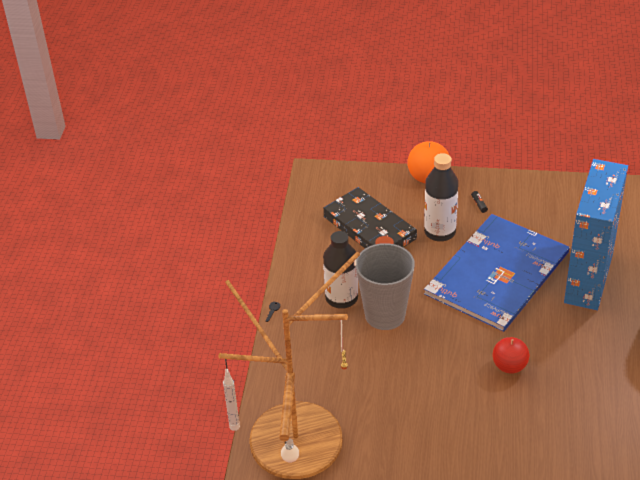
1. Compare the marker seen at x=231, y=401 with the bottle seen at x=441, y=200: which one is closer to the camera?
marker
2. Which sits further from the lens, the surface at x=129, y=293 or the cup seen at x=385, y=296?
surface at x=129, y=293
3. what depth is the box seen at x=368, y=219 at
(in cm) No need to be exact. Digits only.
228
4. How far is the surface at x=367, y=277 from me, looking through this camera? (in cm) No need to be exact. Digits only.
191
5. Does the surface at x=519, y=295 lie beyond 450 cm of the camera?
no
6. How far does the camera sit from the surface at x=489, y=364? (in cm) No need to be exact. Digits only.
205
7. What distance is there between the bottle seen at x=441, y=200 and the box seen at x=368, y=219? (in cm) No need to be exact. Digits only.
16
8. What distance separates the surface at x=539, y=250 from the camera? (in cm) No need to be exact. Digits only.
222
